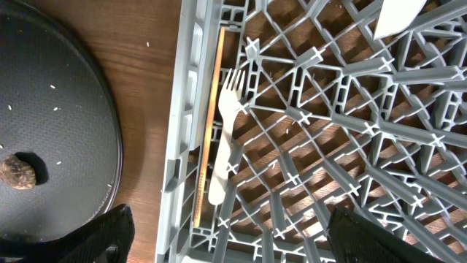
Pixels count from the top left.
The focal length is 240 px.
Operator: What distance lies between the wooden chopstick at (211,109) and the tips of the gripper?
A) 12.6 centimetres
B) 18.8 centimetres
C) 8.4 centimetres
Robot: B
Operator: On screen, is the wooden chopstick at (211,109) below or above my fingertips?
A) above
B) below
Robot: A
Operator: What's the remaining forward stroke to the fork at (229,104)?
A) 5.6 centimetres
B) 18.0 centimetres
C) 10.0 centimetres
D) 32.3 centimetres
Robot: B
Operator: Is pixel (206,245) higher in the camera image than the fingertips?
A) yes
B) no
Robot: B
